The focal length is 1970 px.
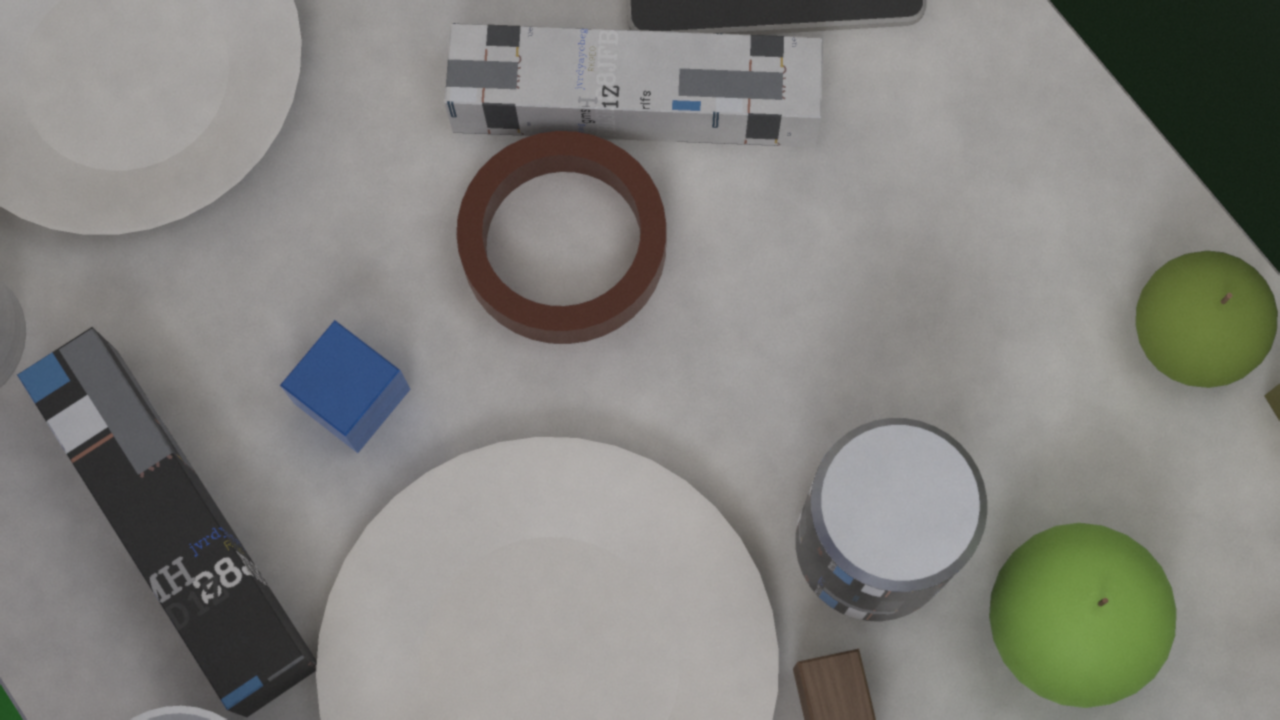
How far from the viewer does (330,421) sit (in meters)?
0.91

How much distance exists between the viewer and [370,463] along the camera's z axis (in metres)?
0.94

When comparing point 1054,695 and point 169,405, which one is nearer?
point 1054,695

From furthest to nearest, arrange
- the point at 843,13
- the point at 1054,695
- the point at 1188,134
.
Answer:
the point at 1188,134 > the point at 843,13 > the point at 1054,695

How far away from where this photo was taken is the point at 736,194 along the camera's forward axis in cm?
97.2

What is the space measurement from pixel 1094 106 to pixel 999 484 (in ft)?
0.65

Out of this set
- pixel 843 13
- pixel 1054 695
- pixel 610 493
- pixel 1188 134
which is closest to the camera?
pixel 1054 695

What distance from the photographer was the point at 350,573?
91.0 cm

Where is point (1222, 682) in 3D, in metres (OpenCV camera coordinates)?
(0.269, 0.149, 0.910)

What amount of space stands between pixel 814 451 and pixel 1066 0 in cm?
58.3

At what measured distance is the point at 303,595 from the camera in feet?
3.04

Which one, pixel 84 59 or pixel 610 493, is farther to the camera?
pixel 84 59

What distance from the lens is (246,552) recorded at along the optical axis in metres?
0.93

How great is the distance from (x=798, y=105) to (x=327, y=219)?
0.780ft

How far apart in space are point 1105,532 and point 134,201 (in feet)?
1.59

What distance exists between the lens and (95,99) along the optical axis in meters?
0.98

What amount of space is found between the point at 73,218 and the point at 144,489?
0.487ft

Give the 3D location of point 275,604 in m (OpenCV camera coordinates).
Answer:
(-0.167, 0.112, 0.901)

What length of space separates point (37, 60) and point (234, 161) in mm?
122

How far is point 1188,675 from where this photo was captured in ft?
2.99

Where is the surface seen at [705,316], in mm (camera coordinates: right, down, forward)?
(32, -21, 957)

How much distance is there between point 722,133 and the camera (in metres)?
0.96
